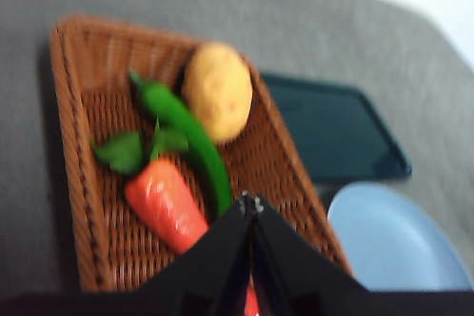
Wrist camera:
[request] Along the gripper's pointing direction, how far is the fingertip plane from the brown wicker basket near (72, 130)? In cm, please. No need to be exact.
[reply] About 16 cm.
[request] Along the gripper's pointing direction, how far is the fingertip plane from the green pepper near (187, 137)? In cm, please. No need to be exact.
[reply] About 23 cm.
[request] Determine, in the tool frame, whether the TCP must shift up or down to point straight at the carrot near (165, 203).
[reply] To aim directly at the carrot near (165, 203), the end effector must shift, in its own frame, down.
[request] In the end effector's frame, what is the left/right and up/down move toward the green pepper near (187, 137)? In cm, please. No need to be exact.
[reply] Aligning the claw with the green pepper near (187, 137) in gripper coordinates takes 5 cm to the left and 7 cm down.
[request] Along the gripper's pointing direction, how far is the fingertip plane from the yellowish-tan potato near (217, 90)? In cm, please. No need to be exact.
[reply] About 25 cm.
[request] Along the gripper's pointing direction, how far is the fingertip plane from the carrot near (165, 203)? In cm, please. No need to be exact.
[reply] About 16 cm.
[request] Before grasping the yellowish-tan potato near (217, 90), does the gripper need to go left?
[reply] yep
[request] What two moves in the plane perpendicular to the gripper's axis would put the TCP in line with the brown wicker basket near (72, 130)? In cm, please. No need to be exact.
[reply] In the gripper's frame, pointing the fingers straight at the brown wicker basket near (72, 130) calls for a shift of 12 cm to the left and 3 cm down.
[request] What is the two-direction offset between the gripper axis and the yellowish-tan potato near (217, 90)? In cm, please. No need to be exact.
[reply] To center the yellowish-tan potato near (217, 90) on the tool axis, the gripper moves 3 cm to the left and 4 cm down.
